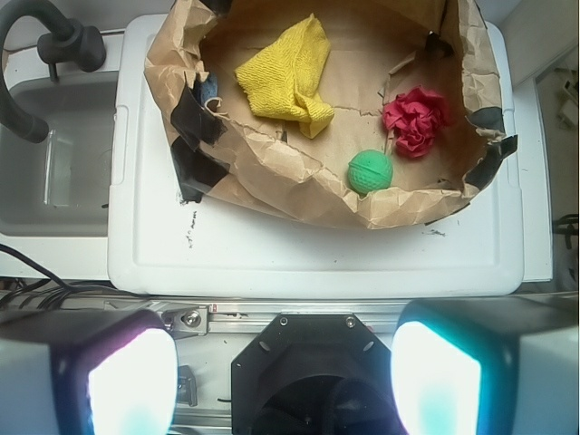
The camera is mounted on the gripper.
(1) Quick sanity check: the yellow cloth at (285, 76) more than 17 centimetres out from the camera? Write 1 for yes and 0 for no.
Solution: 1
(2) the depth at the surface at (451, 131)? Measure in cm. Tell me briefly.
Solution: Maybe 26.4 centimetres.
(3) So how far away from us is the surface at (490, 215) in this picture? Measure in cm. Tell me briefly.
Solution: 29.8 centimetres.
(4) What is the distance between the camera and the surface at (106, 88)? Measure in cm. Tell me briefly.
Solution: Depth: 32.2 centimetres.
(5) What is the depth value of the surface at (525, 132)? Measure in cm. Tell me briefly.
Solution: 30.5 centimetres.
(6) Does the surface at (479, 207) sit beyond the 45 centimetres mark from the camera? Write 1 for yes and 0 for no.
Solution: 0
